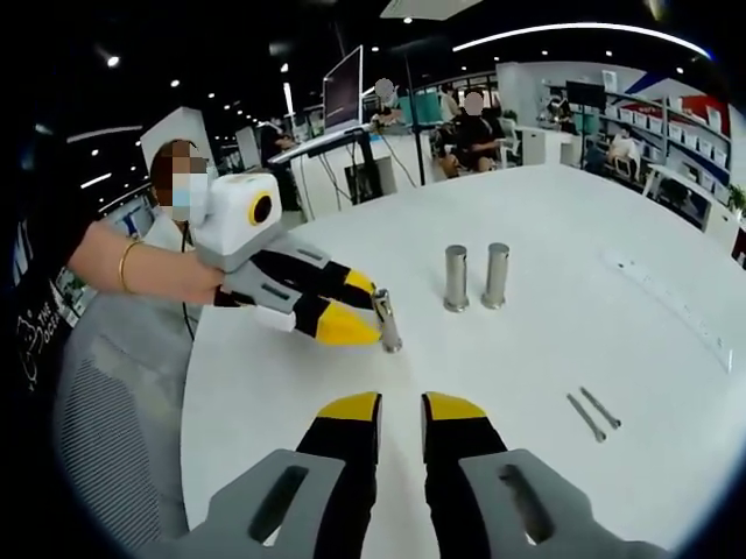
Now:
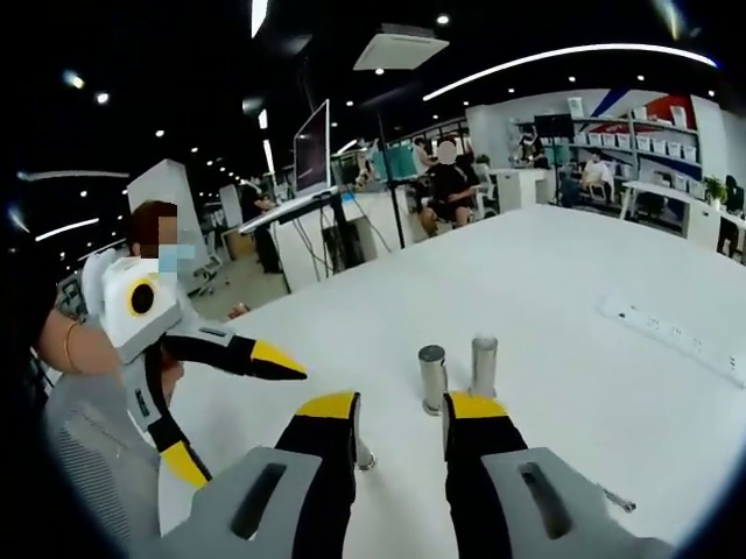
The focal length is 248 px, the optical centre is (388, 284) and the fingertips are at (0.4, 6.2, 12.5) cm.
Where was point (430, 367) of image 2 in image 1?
[453, 261]
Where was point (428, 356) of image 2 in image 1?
[452, 252]
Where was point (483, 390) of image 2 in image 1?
[494, 292]
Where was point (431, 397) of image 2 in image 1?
[451, 295]
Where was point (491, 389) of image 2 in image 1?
[501, 296]
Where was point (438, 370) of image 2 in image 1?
[460, 266]
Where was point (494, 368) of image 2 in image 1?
[505, 272]
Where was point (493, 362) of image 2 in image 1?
[505, 268]
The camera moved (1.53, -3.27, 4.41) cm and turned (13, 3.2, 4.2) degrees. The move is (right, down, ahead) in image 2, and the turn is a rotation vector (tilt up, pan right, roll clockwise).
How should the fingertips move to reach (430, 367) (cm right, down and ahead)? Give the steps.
Match in image 1: (453, 261)
Lens distortion: too large to triangulate
Depth by eye ≈ 16.3 cm
Right of the camera ≈ 2.8 cm
Down from the camera ≈ 5.7 cm
Offset = (right, down, depth) - fingertips = (2.8, 5.7, 16.3) - (0.4, 6.2, 12.5) = (2.4, -0.5, 3.8) cm
Is that point where the fingertips would close? no
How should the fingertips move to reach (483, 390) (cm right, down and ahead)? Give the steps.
Match in image 1: (494, 292)
Lens distortion: too large to triangulate
Depth by eye ≈ 17.4 cm
Right of the camera ≈ 7.5 cm
Down from the camera ≈ 8.4 cm
Offset = (right, down, depth) - fingertips = (7.5, 8.4, 17.4) - (0.4, 6.2, 12.5) = (7.1, 2.2, 4.9) cm
Is that point where the fingertips would close? no
